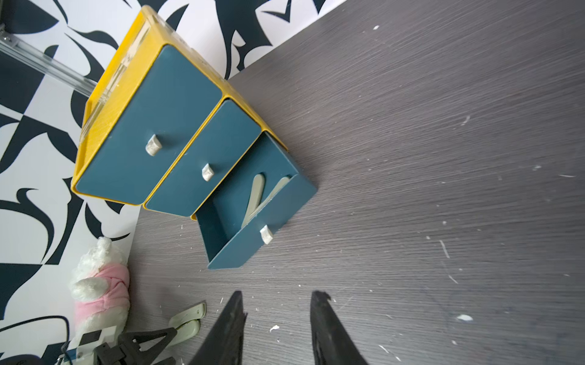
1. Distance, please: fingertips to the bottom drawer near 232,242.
207 millimeters
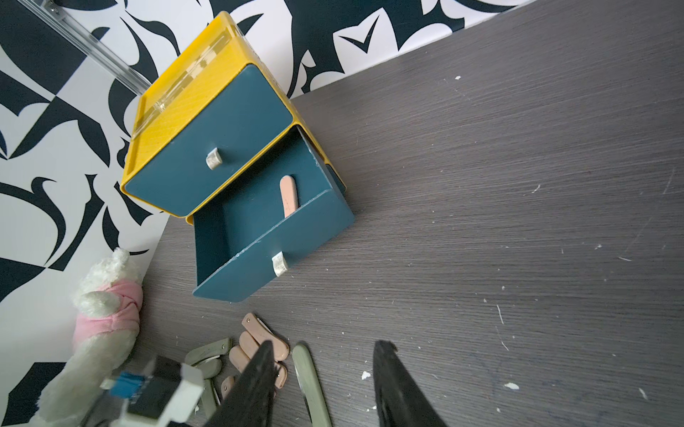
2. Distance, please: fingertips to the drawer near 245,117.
224 millimeters
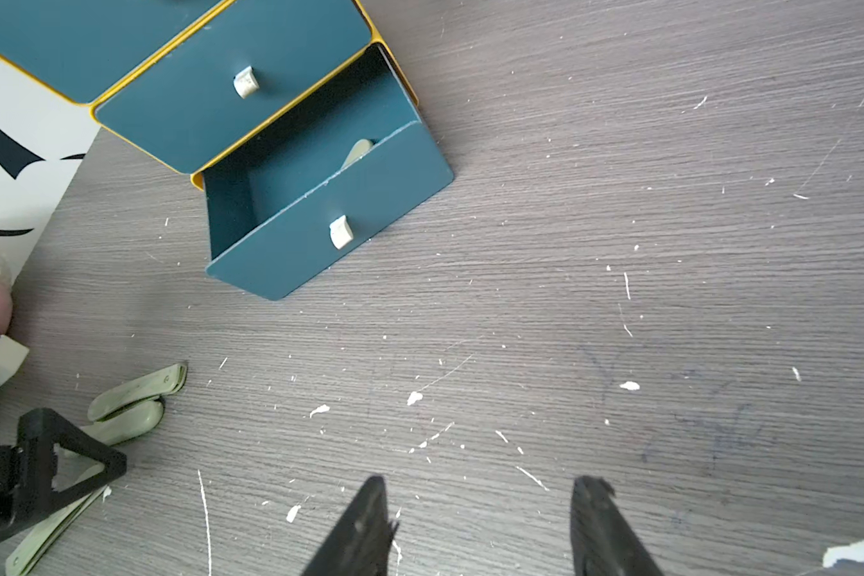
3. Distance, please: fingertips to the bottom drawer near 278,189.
393 millimeters
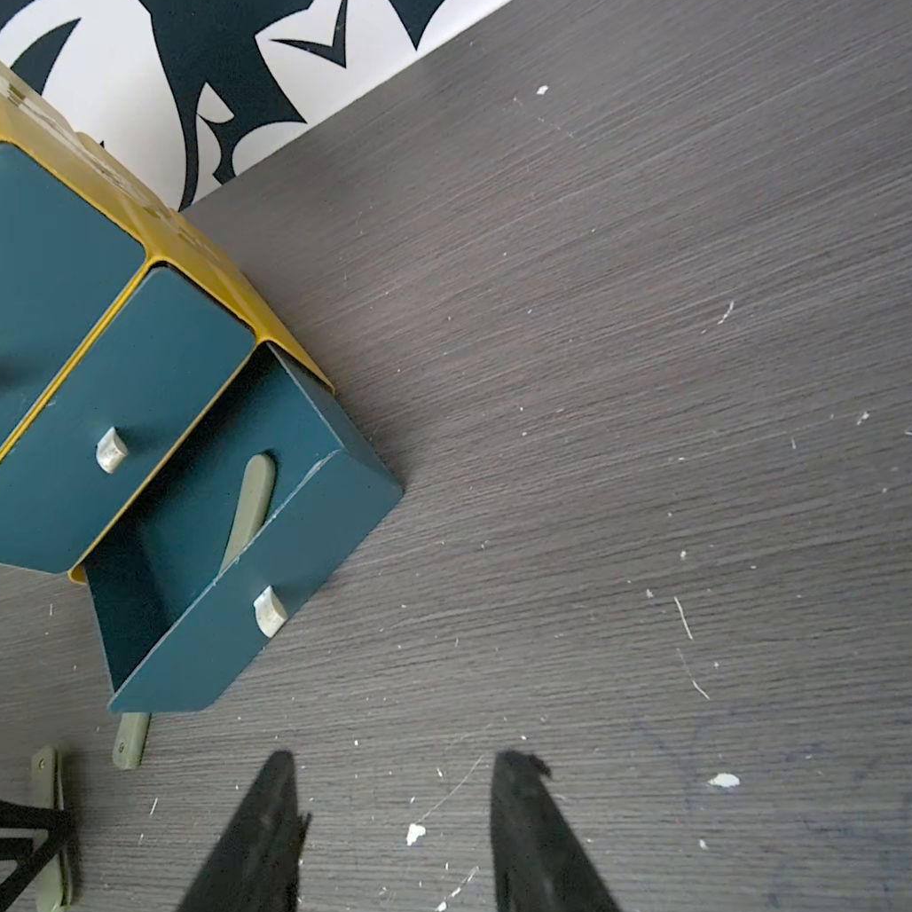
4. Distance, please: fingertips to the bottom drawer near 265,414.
362 millimeters
